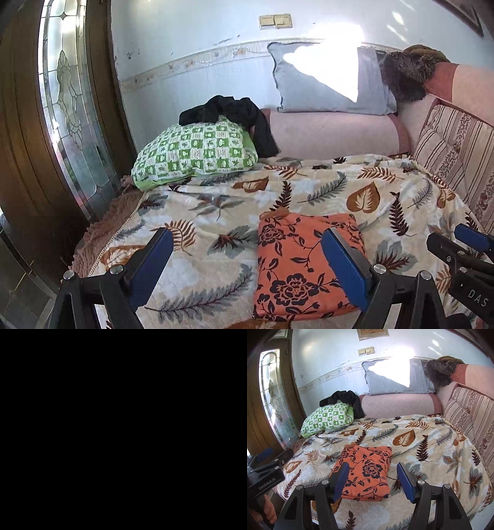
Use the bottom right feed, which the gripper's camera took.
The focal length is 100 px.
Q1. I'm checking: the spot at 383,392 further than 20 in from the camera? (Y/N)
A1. Y.

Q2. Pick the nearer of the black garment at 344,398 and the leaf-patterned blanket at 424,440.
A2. The leaf-patterned blanket.

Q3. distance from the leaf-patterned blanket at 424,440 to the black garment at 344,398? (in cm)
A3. 72.6 cm.

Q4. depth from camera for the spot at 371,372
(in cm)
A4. 73.0 cm.

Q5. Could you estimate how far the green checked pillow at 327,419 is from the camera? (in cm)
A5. 68.1 cm.

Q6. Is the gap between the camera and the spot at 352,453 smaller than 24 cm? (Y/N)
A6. N.

